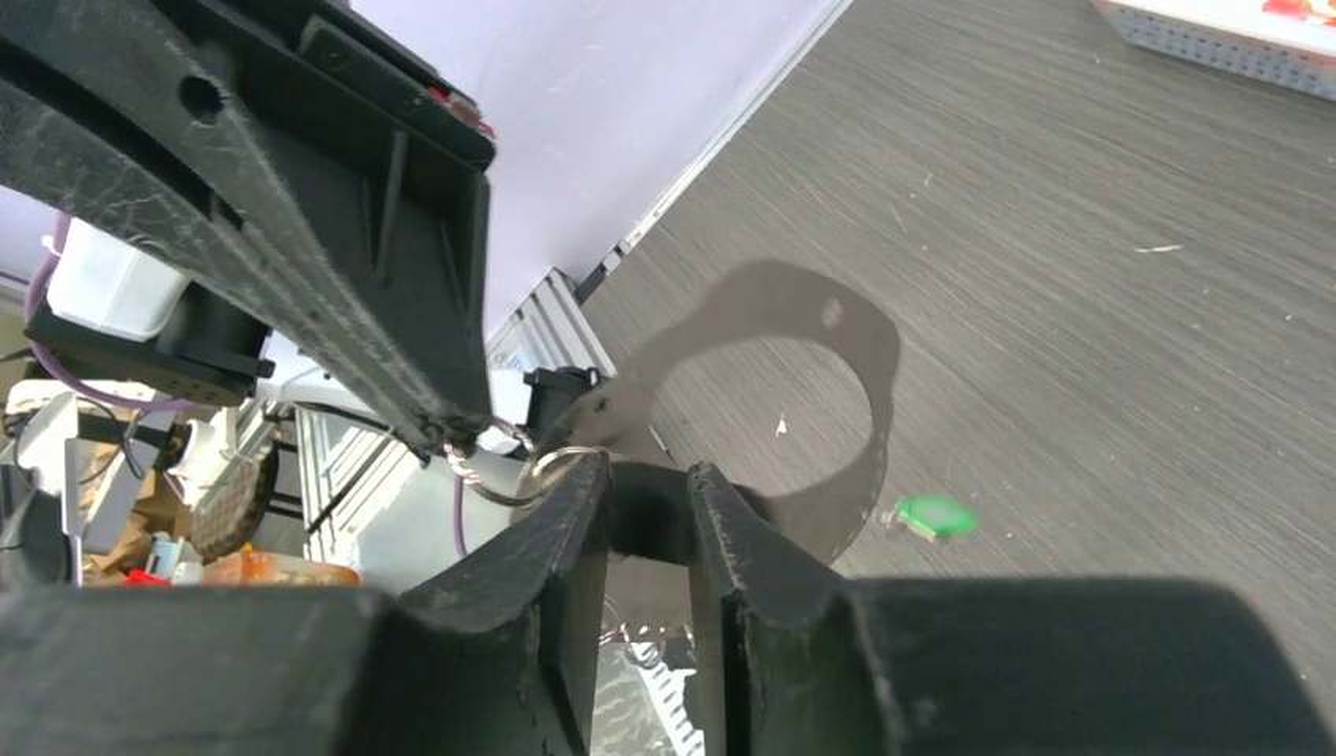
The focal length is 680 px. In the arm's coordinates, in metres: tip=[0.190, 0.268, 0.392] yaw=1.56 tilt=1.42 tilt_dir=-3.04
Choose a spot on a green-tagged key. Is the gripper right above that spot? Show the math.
Green-tagged key: at (935, 515)
Going straight down, the gripper lands at: (1023, 658)
Offset right in the picture ≈ -0.034 m
Offset up in the picture ≈ 0.099 m
Picture right, in the arm's axes = (cos(yaw), sin(yaw)) = (cos(1.56), sin(1.56)) = (0.011, 1.000)
Picture up, in the arm's axes = (-sin(yaw), cos(yaw)) = (-1.000, 0.011)
Move = offset right × picture right + offset up × picture up = -0.034 × (0.011, 1.000) + 0.099 × (-1.000, 0.011) = (-0.099, -0.033) m
Goal = tip + move = (0.190, 0.268) + (-0.099, -0.033) = (0.091, 0.235) m
Length of the move = √((-0.099)² + (-0.033)²) = 0.104 m
Lined up (within 0.02 m)? 0.104 ≥ 0.02, so no
